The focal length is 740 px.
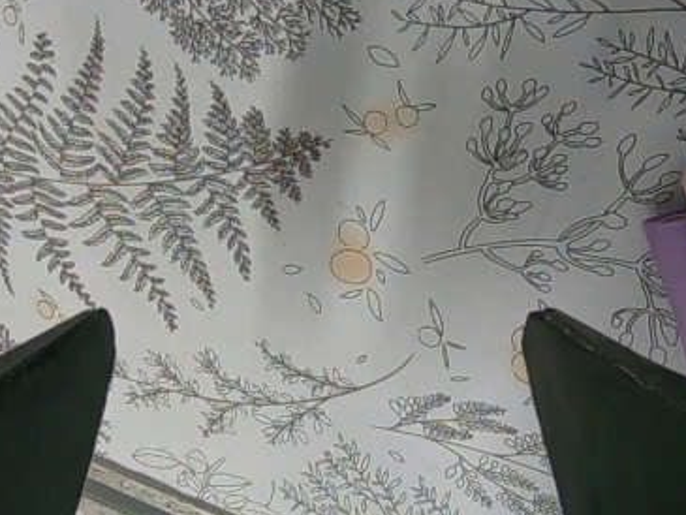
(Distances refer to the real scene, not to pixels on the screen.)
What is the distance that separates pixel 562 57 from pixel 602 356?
90 millimetres

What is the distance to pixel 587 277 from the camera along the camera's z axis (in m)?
0.19

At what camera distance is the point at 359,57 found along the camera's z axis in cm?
19.4

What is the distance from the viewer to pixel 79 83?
230mm

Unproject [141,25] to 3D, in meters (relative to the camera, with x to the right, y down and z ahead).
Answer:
(-0.060, -0.069, 0.215)

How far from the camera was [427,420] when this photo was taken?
0.22 meters

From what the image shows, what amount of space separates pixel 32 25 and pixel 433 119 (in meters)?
0.13

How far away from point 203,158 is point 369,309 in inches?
2.66

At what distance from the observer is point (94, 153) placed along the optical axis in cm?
23.7

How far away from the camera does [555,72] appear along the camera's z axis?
0.18 meters

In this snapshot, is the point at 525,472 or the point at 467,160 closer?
the point at 467,160

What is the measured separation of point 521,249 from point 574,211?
0.056 feet

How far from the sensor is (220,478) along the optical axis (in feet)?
0.87

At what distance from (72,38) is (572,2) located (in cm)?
14.9

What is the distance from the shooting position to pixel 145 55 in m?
0.22

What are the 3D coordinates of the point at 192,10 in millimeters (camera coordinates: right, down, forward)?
(-43, -71, 207)

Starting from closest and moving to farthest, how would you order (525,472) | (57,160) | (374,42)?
(374,42) < (525,472) < (57,160)

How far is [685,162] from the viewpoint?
17.4 centimetres

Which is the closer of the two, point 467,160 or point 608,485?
point 608,485

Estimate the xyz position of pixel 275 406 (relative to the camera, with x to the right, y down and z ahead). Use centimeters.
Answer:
(-2.2, 4.9, 24.4)

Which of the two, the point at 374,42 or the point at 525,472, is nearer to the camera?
the point at 374,42

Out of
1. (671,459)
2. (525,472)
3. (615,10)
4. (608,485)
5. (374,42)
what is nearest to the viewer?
(671,459)

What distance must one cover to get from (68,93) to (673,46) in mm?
177
